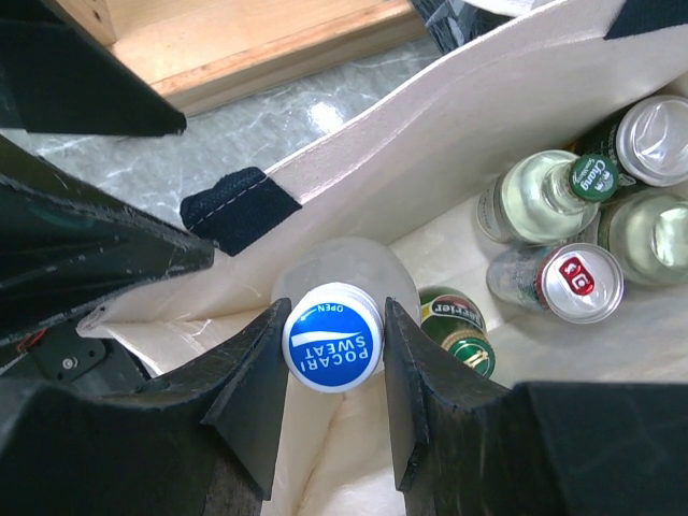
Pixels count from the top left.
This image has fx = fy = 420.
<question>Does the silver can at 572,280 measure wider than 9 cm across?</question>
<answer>nope</answer>
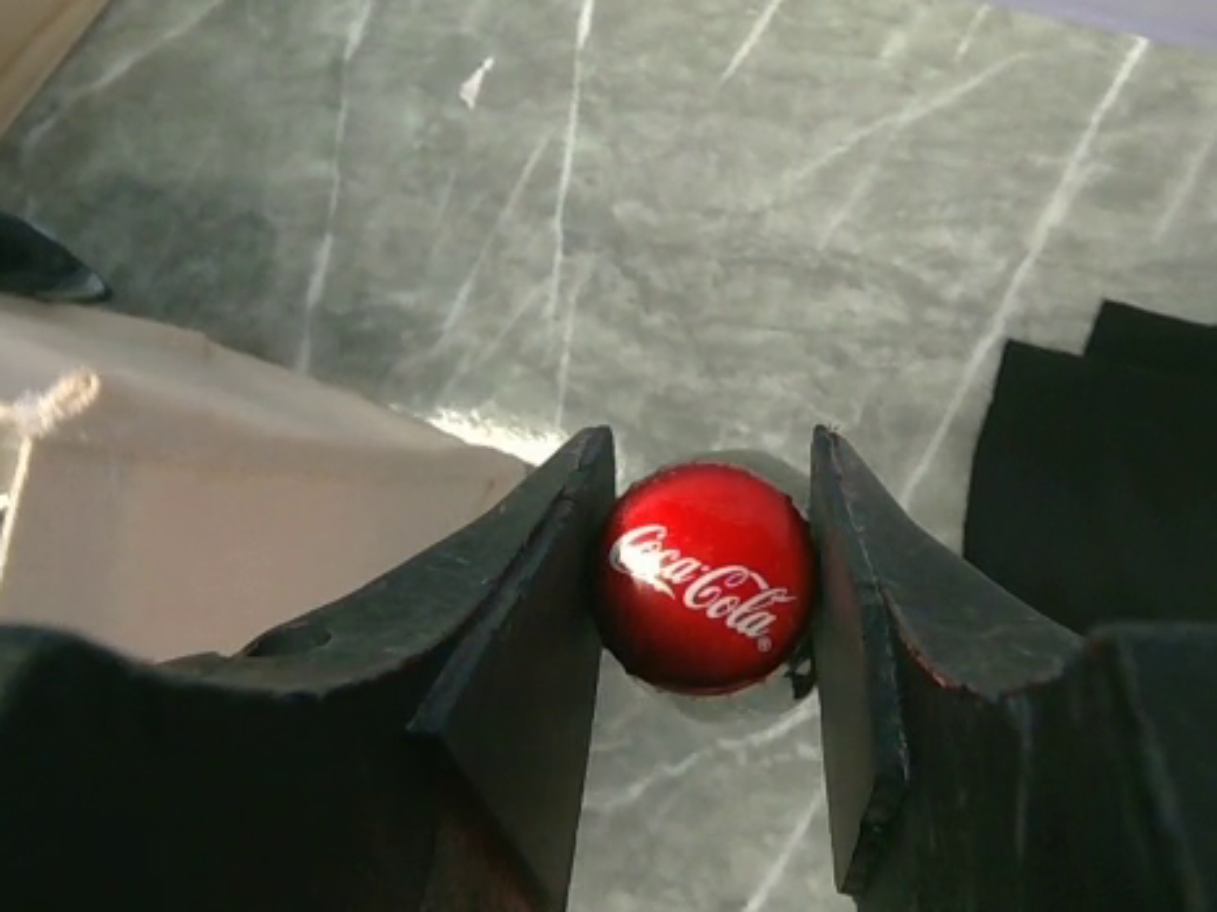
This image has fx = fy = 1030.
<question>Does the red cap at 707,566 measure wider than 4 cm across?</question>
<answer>nope</answer>
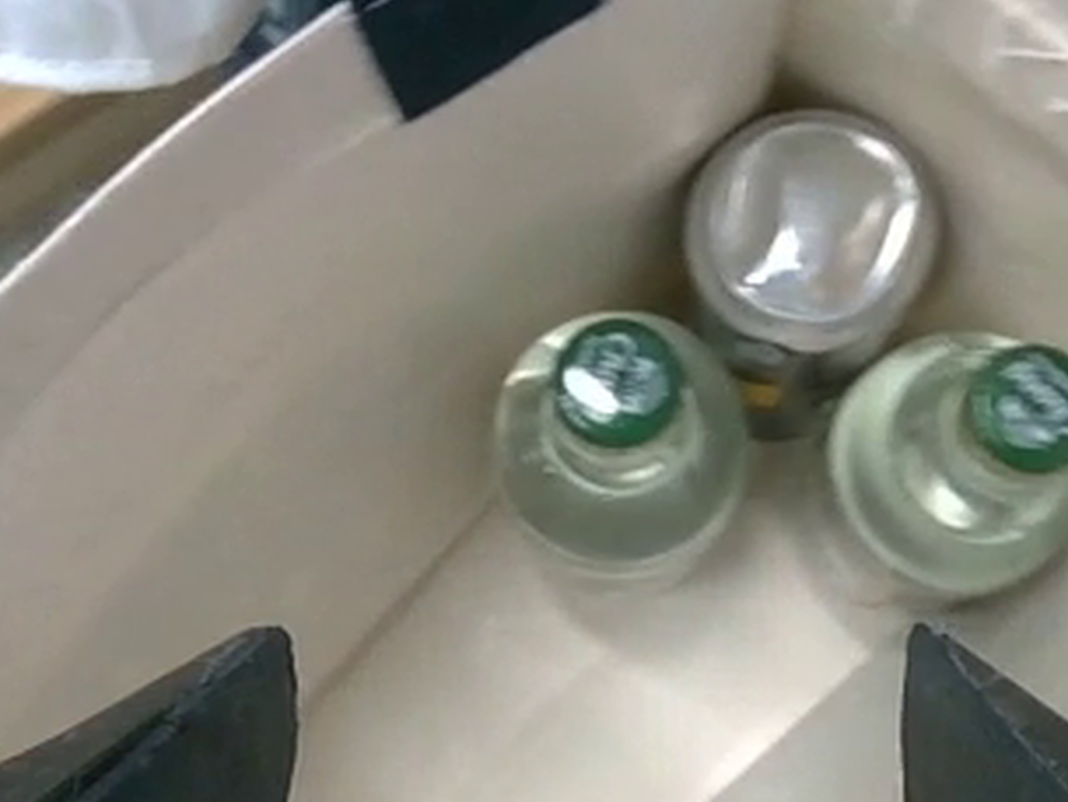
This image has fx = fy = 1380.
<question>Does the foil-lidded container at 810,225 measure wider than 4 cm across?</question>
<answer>yep</answer>
